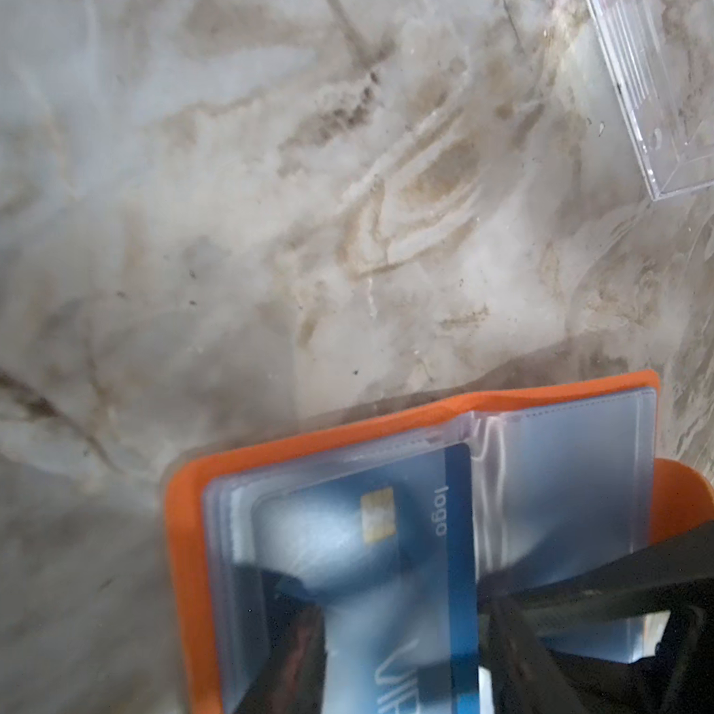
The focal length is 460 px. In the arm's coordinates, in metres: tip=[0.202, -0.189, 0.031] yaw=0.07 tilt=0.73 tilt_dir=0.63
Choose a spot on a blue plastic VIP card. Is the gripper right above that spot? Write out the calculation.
Blue plastic VIP card: at (369, 541)
Spot straight below the gripper: (369, 605)
Offset right in the picture ~ 0.000 m
Offset up in the picture ~ 0.014 m
Picture right, in the arm's axes = (cos(yaw), sin(yaw)) = (cos(0.07), sin(0.07)) = (0.998, 0.070)
Picture up, in the arm's axes = (-sin(yaw), cos(yaw)) = (-0.070, 0.998)
Move = offset right * picture right + offset up * picture up = 0.000 * (0.998, 0.070) + 0.014 * (-0.070, 0.998) = (-0.001, 0.014) m
Goal = tip + move = (0.202, -0.189) + (-0.001, 0.014) = (0.201, -0.175) m
Distance to move = sqrt((-0.001)**2 + 0.014**2) = 0.014 m
Lined up (within 0.02 m)? 0.014 < 0.02, so yes
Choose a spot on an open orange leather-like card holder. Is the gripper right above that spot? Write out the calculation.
Open orange leather-like card holder: at (184, 577)
Spot straight below the gripper: (369, 605)
Offset right in the picture ~ -0.036 m
Offset up in the picture ~ 0.015 m
Picture right, in the arm's axes = (cos(yaw), sin(yaw)) = (cos(0.07), sin(0.07)) = (0.998, 0.070)
Picture up, in the arm's axes = (-sin(yaw), cos(yaw)) = (-0.070, 0.998)
Move = offset right * picture right + offset up * picture up = -0.036 * (0.998, 0.070) + 0.015 * (-0.070, 0.998) = (-0.037, 0.012) m
Goal = tip + move = (0.202, -0.189) + (-0.037, 0.012) = (0.165, -0.177) m
Distance to move = sqrt((-0.037)**2 + 0.012**2) = 0.039 m
Lined up (within 0.02 m)? 0.039 >= 0.02, so no
